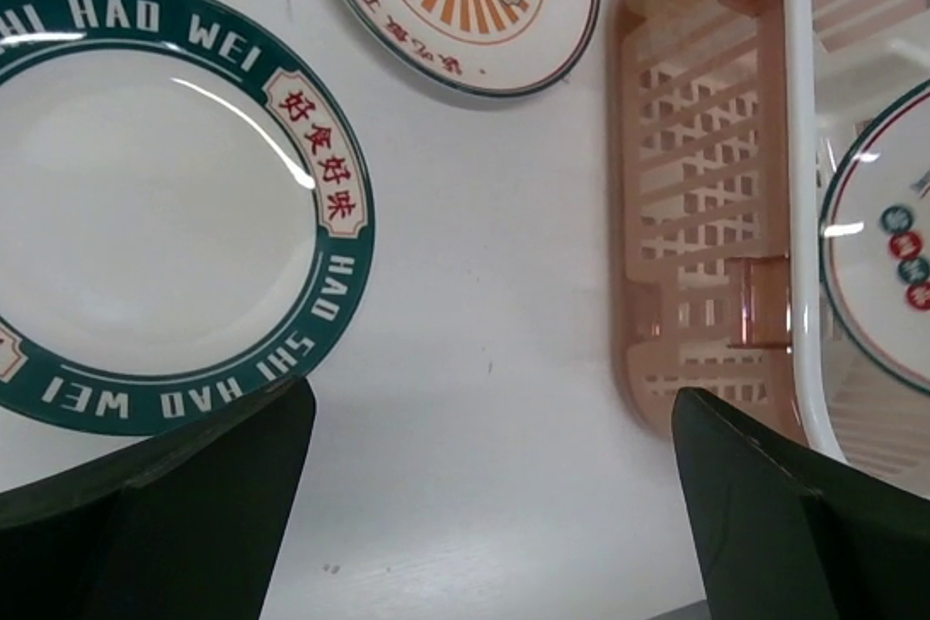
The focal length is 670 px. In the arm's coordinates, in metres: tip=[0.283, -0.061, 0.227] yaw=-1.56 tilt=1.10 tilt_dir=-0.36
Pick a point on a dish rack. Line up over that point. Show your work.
Dish rack: at (775, 24)
Where the gripper would land: (253, 387)
Gap right in the picture ≈ 0.202 m
Gap up in the picture ≈ 0.179 m
Picture right, in the arm's axes = (cos(yaw), sin(yaw)) = (cos(-1.56), sin(-1.56)) = (0.011, -1.000)
Picture up, in the arm's axes = (-sin(yaw), cos(yaw)) = (1.000, 0.011)
Move = gap right × picture right + gap up × picture up = 0.202 × (0.011, -1.000) + 0.179 × (1.000, 0.011) = (0.181, -0.200) m
New position = tip + move = (0.283, -0.061) + (0.181, -0.200) = (0.464, -0.261) m
Length of the move = √(0.181² + (-0.200)²) = 0.270 m
Lined up before moving (within 0.02 m)? 0.270 ≥ 0.02, so no
